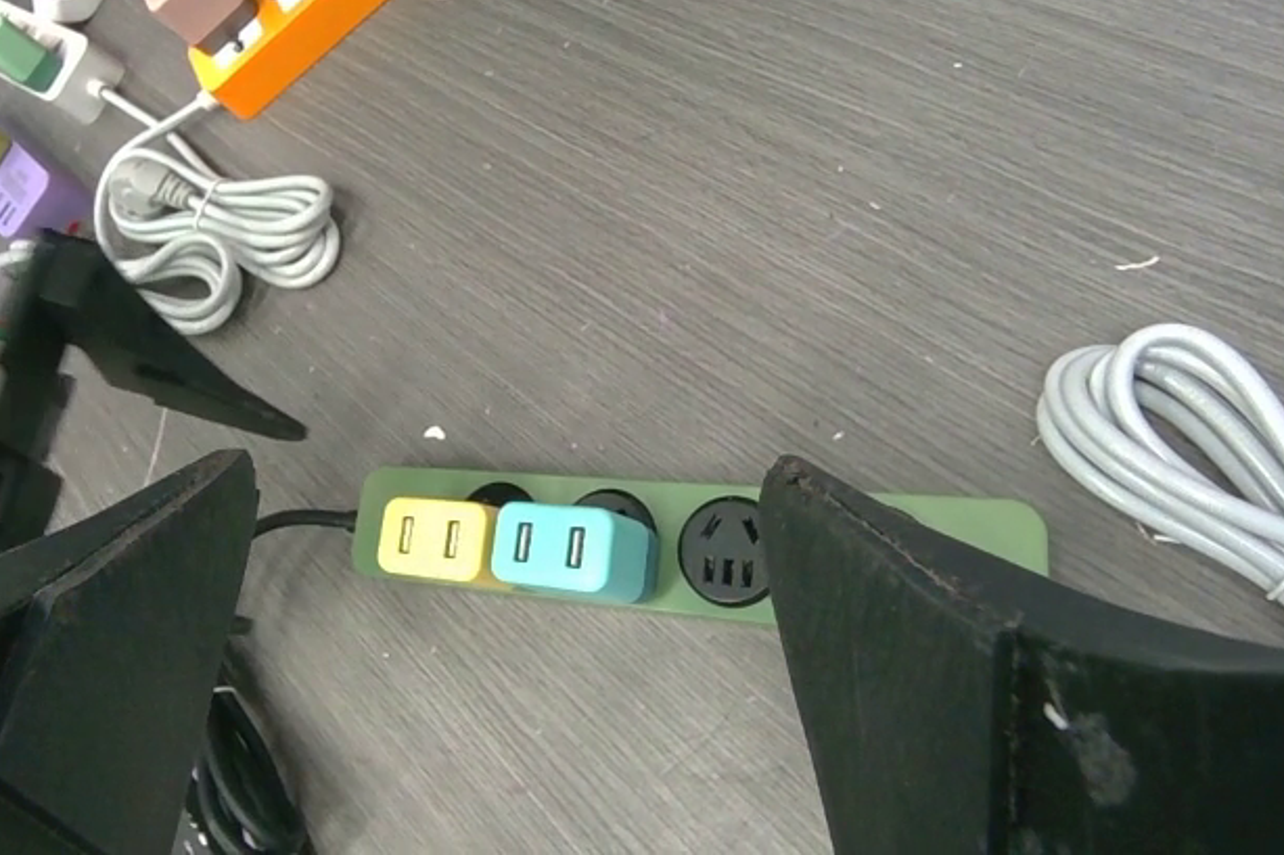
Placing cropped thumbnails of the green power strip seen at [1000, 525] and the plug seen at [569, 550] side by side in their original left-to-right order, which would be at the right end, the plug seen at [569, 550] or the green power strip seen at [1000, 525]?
the green power strip
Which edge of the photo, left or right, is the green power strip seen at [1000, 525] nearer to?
right
